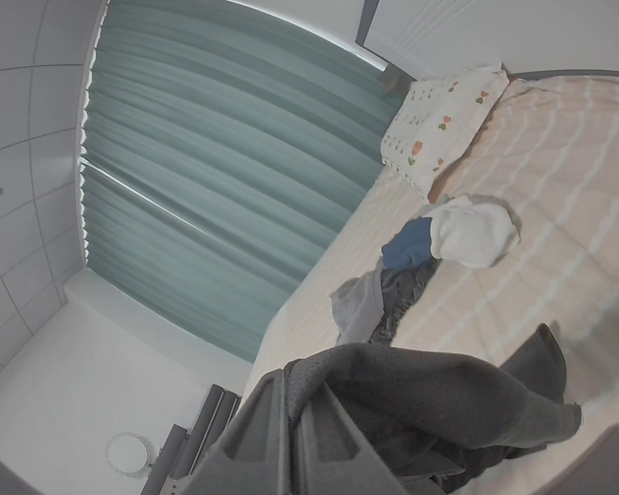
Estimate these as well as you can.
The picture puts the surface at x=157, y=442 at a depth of 1.82m.
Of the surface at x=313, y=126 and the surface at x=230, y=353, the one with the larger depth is the surface at x=230, y=353.
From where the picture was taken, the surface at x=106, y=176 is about 1.74m away.
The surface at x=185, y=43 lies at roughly 1.17m from the camera.
